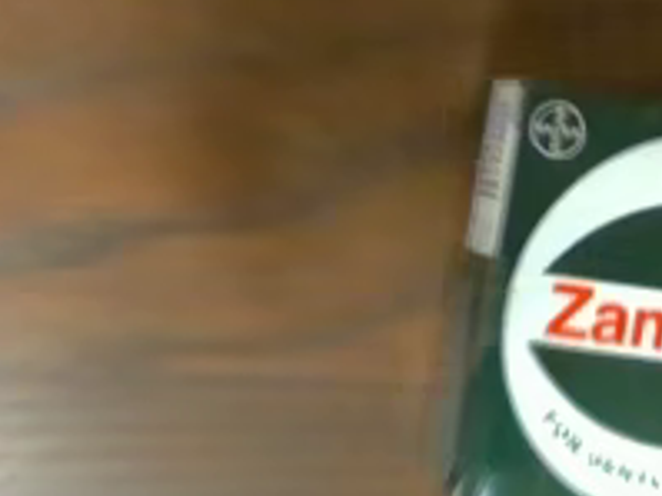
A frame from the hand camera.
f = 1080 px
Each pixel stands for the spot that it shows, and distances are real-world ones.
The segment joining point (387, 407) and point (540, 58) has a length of 6.2 centimetres.
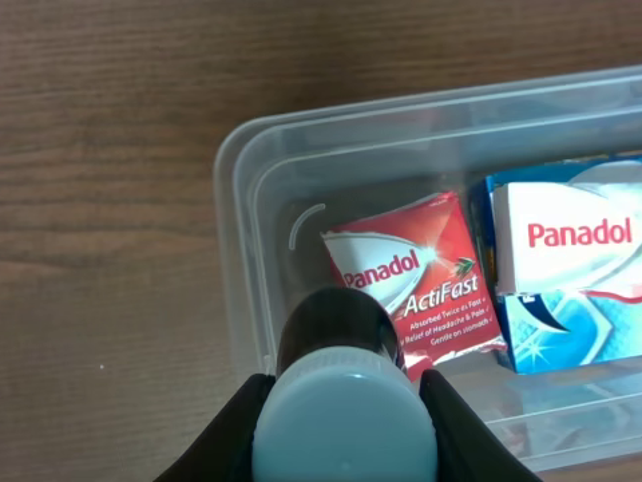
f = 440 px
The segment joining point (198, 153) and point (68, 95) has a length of 8.1 centimetres.
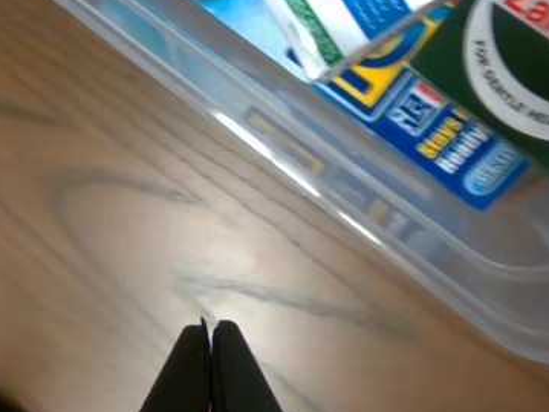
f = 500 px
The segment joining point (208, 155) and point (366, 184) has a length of 7.4 centimetres.
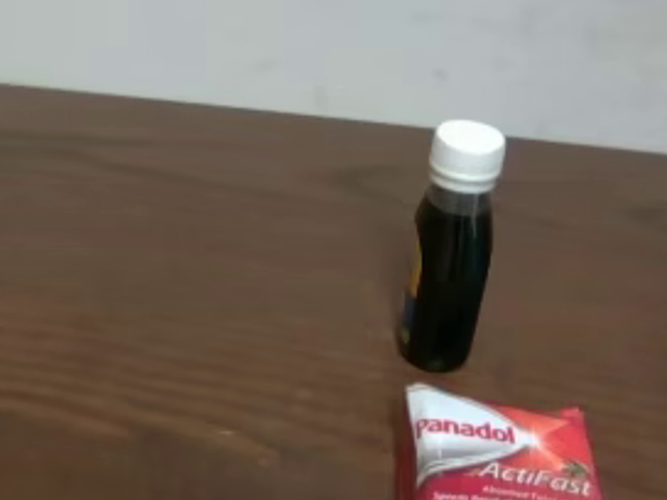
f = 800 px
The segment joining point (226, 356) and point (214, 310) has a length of 3.6 centimetres.
